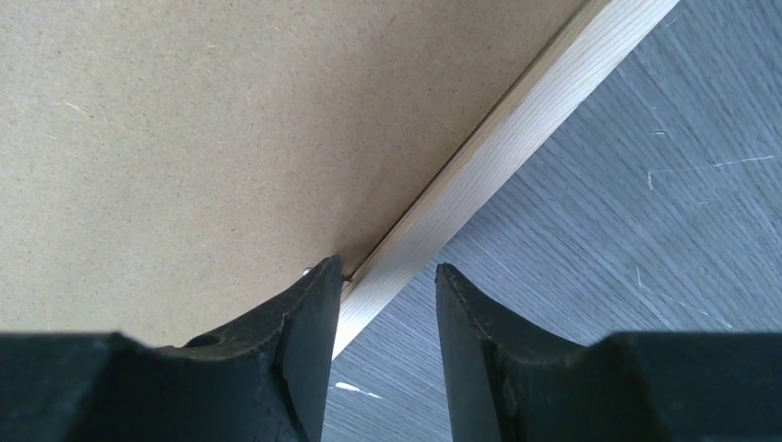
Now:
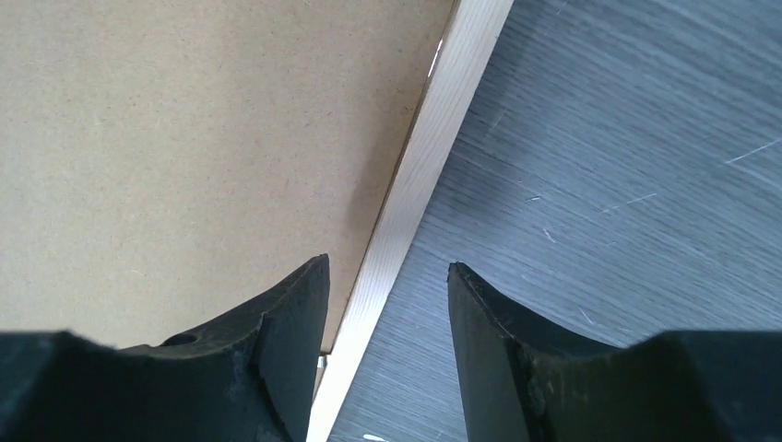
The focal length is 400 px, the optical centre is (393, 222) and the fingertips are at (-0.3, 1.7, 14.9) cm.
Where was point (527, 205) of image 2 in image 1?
[647, 139]
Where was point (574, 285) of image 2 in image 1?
[645, 242]
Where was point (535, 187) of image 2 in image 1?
[666, 119]
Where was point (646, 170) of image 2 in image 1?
[779, 128]
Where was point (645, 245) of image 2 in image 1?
[731, 211]
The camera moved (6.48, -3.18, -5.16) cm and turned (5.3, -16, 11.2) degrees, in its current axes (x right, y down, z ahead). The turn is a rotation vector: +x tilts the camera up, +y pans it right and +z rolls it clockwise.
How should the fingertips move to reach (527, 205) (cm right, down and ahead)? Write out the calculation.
Same point in image 1: (647, 139)
Lens distortion: small
Corrected for the turn = (647, 139) rotated by (-5.3, 16, -11.2) degrees = (808, 90)
Shift in x = 808 − 527 = 281 px
Pixels from centre = 808 − 393 = 415 px
Depth = (focal length × move right − pixels from centre × move ahead) / shift = (400 × 6.48 − 415 × (-5.16)) / 281 = (2592 − (-2141.4)) / 281 = 4733.4 / 281 = 16.8 cm
Right of the camera = (x − centre x) × depth / focal length = (527 − 393) × 16.8 / 400 = 5.6 cm
Down from the camera = (y − centre y) × depth / focal length = (205 − 222) × 16.8 / 400 = -0.7 cm
Offset = (right, down, depth) − fingertips = (5.6, -0.7, 16.8) − (-0.3, 1.7, 14.9) = (5.9, -2.4, 1.9) cm
Between the fingers? no
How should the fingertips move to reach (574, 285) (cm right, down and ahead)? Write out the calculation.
Same point in image 1: (645, 242)
Lens distortion: small
Corrected for the turn = (645, 242) rotated by (-5.3, 16, -11.2) degrees = (844, 214)
Shift in x = 844 − 574 = 270 px
Pixels from centre = 844 − 393 = 451 px
Depth = (focal length × move right − pixels from centre × move ahead) / shift = (400 × 6.48 − 451 × (-5.16)) / 270 = (2592 − (-2327.16)) / 270 = 4919.16 / 270 = 18.2 cm
Right of the camera = (x − centre x) × depth / focal length = (574 − 393) × 18.2 / 400 = 8.2 cm
Down from the camera = (y − centre y) × depth / focal length = (285 − 222) × 18.2 / 400 = 2.9 cm
Offset = (right, down, depth) − fingertips = (8.2, 2.9, 18.2) − (-0.3, 1.7, 14.9) = (8.5, 1.2, 3.3) cm
Between the fingers? no
